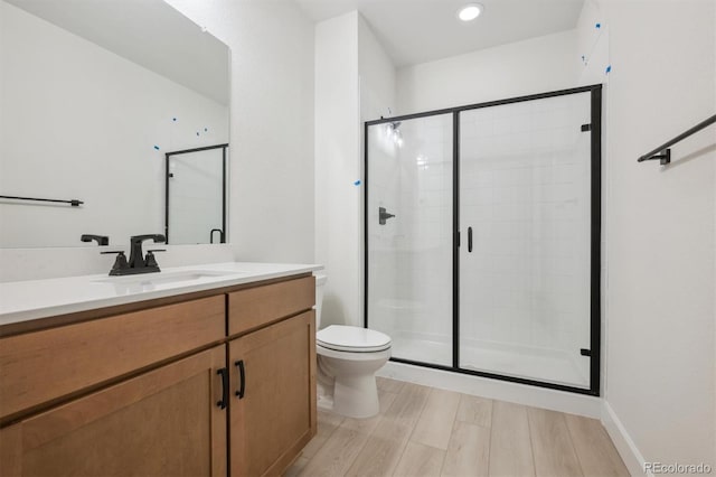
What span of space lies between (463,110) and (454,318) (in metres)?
1.41

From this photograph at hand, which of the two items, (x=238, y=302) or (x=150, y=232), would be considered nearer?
(x=238, y=302)

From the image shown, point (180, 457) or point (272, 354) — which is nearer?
point (180, 457)

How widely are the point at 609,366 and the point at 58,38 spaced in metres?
2.68

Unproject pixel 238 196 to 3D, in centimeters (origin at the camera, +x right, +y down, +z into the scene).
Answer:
(-63, -22, 176)

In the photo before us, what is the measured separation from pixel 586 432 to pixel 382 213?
174cm

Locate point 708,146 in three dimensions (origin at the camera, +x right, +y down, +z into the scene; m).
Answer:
(0.95, -0.25, 0.91)

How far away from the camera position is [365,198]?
96.6 inches

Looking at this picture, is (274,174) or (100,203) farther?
(274,174)

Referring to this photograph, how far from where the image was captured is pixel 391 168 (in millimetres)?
2627

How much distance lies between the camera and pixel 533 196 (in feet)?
7.54

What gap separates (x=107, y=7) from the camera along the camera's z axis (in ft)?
3.96

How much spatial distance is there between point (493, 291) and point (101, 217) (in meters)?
2.32

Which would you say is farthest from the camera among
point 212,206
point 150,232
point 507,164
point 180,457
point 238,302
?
point 507,164

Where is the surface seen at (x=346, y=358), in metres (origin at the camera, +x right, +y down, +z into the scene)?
(-0.06, 0.62, 1.73)

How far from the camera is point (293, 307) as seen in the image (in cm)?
129

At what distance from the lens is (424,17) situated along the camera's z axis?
239 cm

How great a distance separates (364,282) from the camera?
96.3 inches

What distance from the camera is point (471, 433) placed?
165 cm

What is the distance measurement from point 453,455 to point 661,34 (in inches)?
71.0

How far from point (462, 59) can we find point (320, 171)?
5.48 feet

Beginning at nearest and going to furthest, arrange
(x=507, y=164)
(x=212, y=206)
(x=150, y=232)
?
(x=150, y=232), (x=212, y=206), (x=507, y=164)

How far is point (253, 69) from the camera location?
1.87 meters
